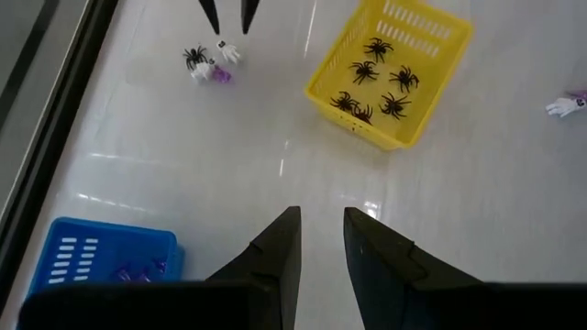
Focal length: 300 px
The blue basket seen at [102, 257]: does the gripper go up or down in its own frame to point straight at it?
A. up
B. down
B
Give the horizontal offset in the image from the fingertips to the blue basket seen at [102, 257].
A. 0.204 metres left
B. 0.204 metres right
A
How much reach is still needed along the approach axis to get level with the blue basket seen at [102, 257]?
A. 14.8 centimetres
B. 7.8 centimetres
A
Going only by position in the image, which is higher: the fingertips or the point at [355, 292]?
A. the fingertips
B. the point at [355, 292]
A
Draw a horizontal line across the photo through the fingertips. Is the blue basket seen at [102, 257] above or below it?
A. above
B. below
B
